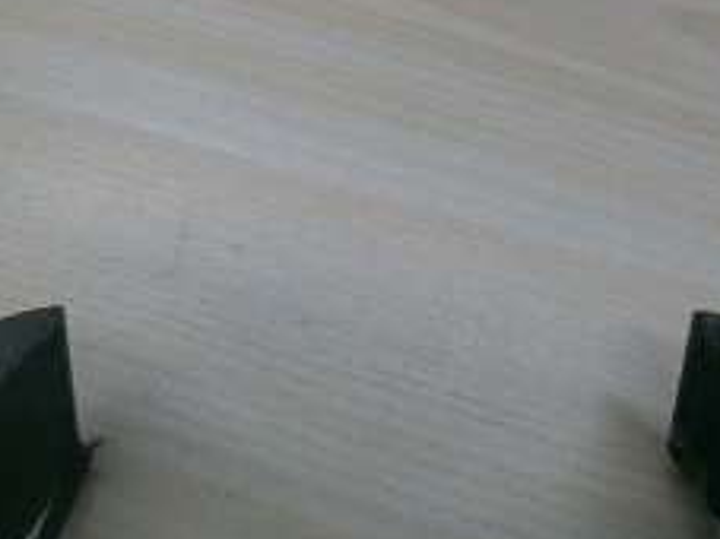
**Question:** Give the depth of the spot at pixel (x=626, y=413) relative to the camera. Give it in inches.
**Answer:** 4.2 in.

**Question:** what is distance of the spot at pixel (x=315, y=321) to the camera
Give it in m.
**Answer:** 0.112 m.

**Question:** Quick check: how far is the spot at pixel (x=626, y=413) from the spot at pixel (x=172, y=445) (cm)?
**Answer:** 6.9 cm.

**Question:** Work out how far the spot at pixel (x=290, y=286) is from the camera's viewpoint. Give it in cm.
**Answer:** 11.5 cm.

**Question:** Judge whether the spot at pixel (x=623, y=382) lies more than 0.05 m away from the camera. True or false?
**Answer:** True.

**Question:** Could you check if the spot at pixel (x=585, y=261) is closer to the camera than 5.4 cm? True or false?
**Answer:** False.

